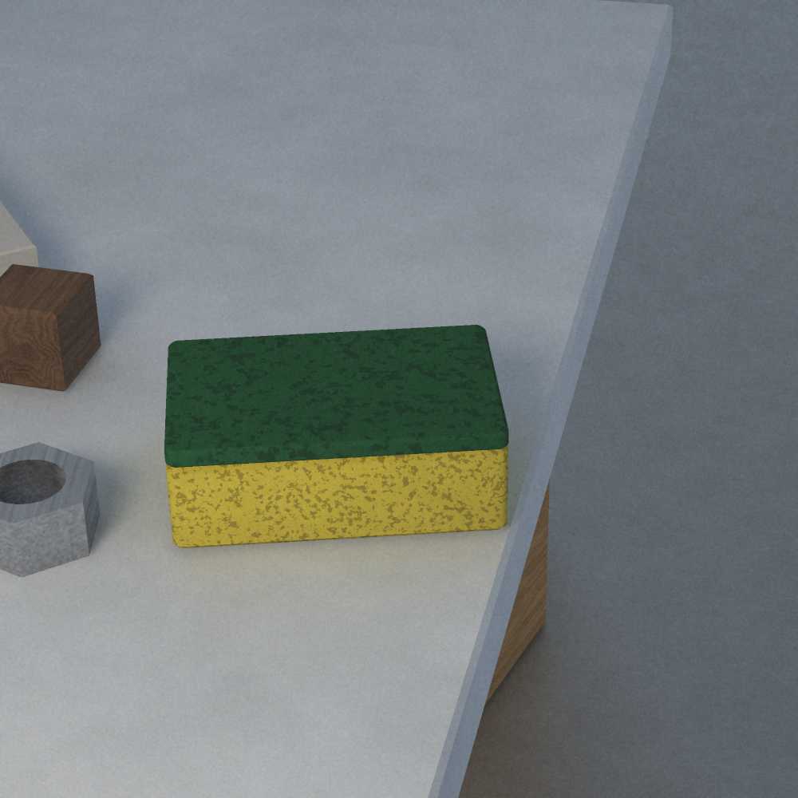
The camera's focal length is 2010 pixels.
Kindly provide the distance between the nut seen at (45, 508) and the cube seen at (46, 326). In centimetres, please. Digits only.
10
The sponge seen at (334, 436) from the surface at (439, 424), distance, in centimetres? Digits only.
3
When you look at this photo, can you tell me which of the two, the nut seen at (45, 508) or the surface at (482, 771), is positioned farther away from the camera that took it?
surface at (482, 771)
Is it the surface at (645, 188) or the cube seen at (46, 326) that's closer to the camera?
cube seen at (46, 326)
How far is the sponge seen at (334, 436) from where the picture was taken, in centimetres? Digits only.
61
